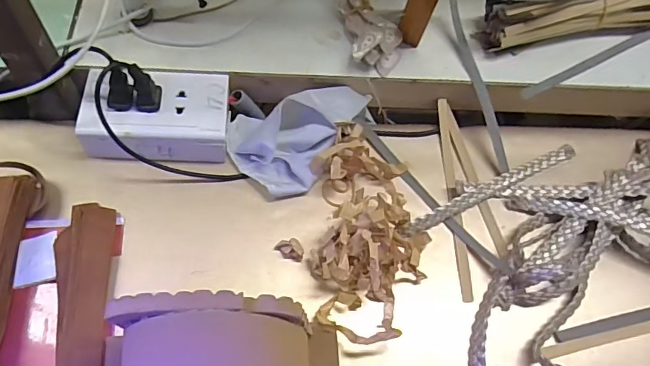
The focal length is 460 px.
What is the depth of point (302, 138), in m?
0.38
